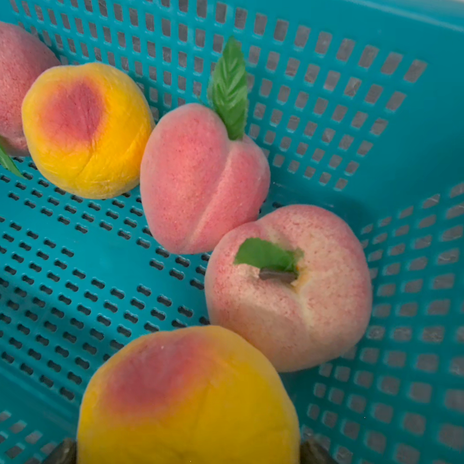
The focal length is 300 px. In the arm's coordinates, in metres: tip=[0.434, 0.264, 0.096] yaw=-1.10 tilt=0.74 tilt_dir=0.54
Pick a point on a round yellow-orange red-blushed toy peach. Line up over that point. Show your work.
Round yellow-orange red-blushed toy peach: pixel (187, 428)
Where the gripper would land: (191, 425)
Offset right in the picture: about 0.000 m
Offset up in the picture: about 0.003 m
Picture right, in the arm's axes = (cos(yaw), sin(yaw)) = (cos(-1.10), sin(-1.10)) = (0.454, -0.891)
Picture up, in the arm's axes = (-sin(yaw), cos(yaw)) = (0.891, 0.454)
Move = offset right * picture right + offset up * picture up = 0.000 * (0.454, -0.891) + 0.003 * (0.891, 0.454) = (0.003, 0.001) m
Target = tip + move = (0.434, 0.264) + (0.003, 0.001) = (0.437, 0.265) m
Length of the move = sqrt(0.003^2 + 0.001^2) = 0.003 m
Lined up already (within 0.02 m)? 0.003 < 0.02, so yes
